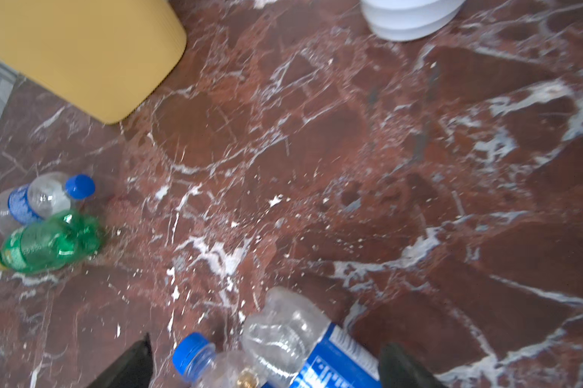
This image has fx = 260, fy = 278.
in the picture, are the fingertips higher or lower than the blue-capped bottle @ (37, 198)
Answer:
lower
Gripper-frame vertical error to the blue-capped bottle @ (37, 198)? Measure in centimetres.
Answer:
down by 5.5 centimetres
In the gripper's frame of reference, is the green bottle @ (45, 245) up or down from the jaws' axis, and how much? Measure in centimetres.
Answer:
down by 8.5 centimetres
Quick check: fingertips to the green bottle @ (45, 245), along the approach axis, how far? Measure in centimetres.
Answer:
approximately 19.0 centimetres
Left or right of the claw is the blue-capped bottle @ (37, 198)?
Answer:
left
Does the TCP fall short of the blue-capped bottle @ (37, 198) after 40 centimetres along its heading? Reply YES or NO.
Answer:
NO
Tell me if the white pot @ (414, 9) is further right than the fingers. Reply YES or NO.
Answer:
YES
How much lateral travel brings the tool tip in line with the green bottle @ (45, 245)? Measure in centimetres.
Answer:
left by 25.1 centimetres
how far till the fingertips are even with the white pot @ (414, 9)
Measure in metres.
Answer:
approximately 0.210 metres
